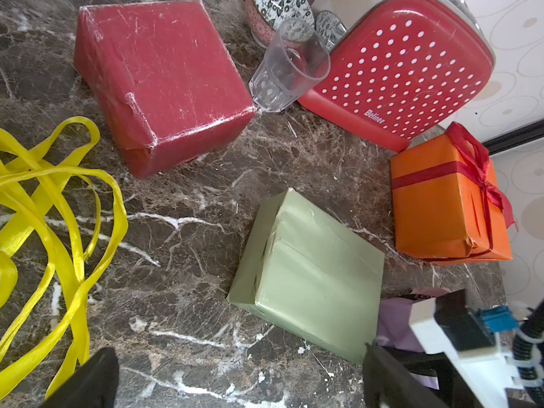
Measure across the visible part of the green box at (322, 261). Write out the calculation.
True span ≈ 13.6 cm
Endpoints: (288, 331), (341, 223)
Apparent span = √((341 − 288)² + (331 − 223)²) = 120 px
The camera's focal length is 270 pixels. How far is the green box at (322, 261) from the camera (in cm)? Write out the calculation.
Distance from the camera = focal length × true span / apparent span = 270 × 13.6 / 120 = 30.6 cm
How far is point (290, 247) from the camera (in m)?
0.286
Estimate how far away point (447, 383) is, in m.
0.255
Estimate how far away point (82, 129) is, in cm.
28.3
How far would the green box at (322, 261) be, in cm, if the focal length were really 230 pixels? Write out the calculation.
Distance from the camera = focal length × true span / apparent span = 230 × 13.6 / 120 = 26.1 cm
